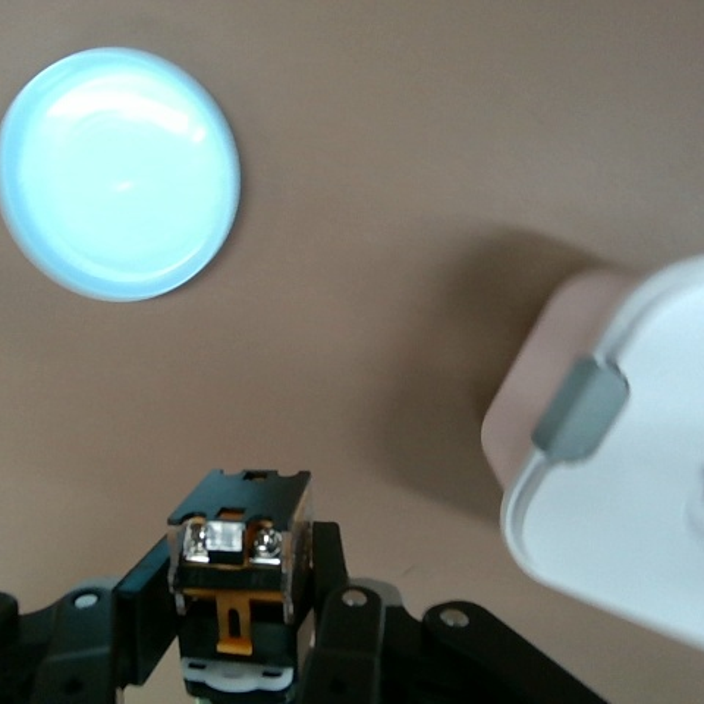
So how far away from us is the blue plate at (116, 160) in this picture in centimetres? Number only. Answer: 44.7
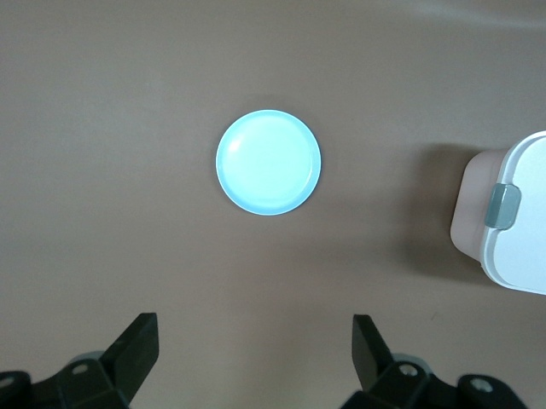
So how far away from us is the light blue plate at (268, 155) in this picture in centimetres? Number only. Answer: 59.8
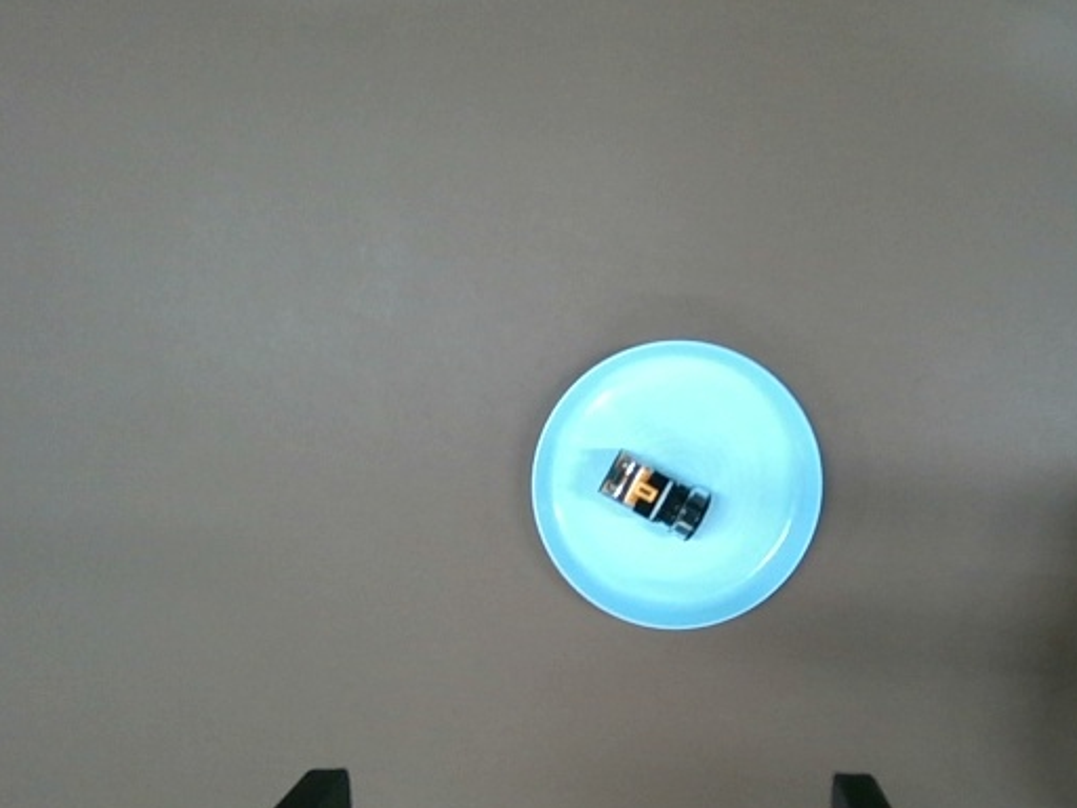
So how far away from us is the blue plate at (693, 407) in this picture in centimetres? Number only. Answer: 52.9
